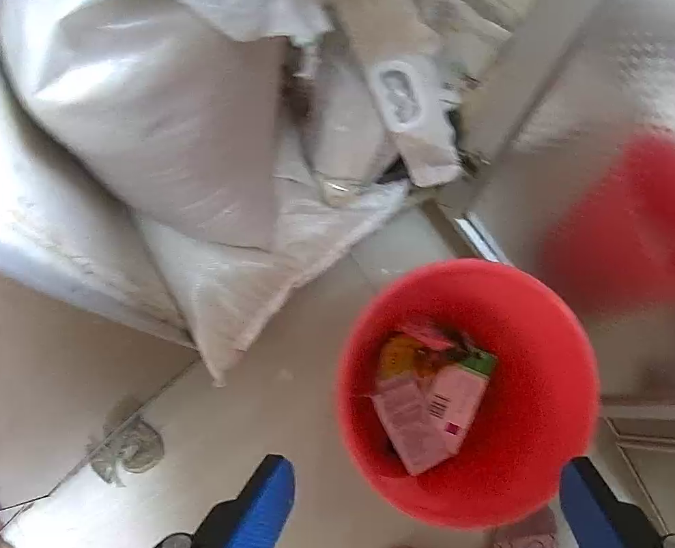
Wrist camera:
The scene depth at the pink carton at (437, 412) is 0.442 meters.
Between the red bin at (525, 468) and the spot at (587, 21), the more distant from the lens is the red bin at (525, 468).
From the lens, the spot at (222, 442) is about 0.534 meters away.
The camera's distance to the spot at (236, 322) is greater than its distance to the spot at (239, 162) by 0.090 meters.
